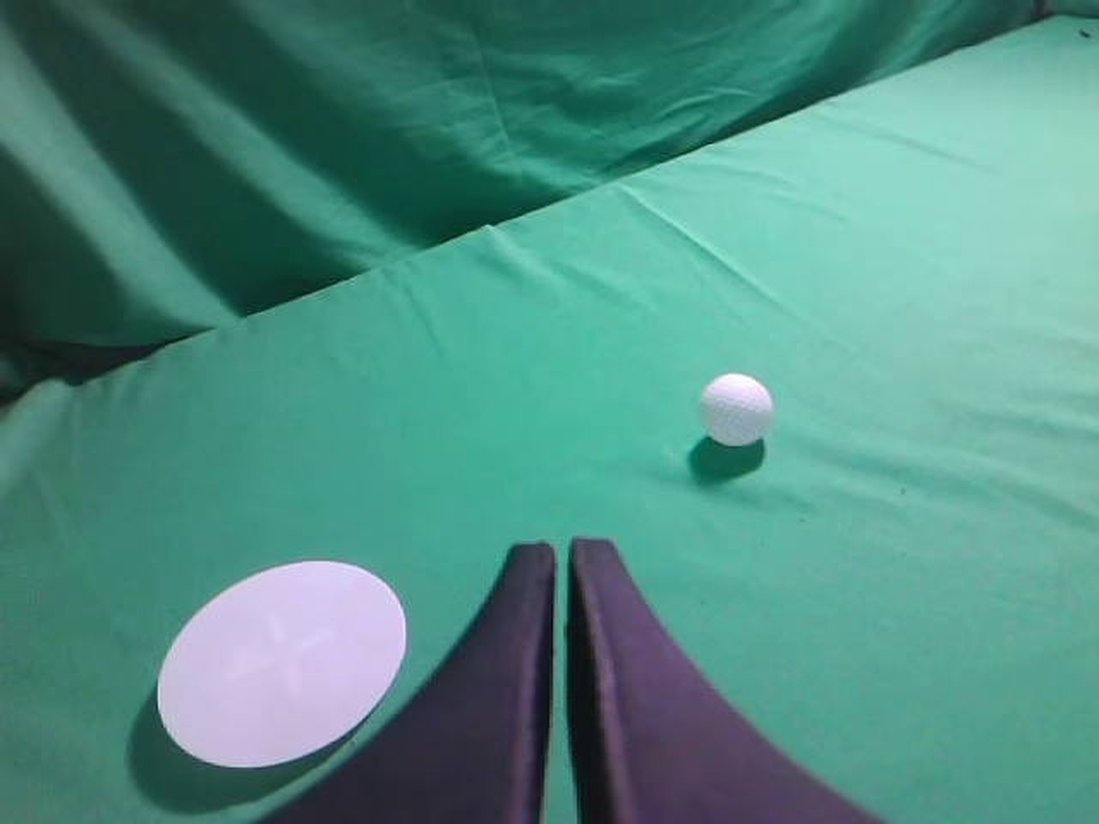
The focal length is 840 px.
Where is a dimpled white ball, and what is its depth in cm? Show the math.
Position in the image: (739, 411)
Edges: (736, 375), (736, 445)
Size in the image = 445 - 375 = 70 px
Physical size ≈ 3.8 cm
Distance = focal length × physical size / size in the image = 840 × 3.8 / 70 = 45.6 cm
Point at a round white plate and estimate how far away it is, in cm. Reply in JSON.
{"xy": [284, 661], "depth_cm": 41.5}
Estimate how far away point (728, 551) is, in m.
0.418
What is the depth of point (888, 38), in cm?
88.3
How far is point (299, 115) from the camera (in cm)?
71.6
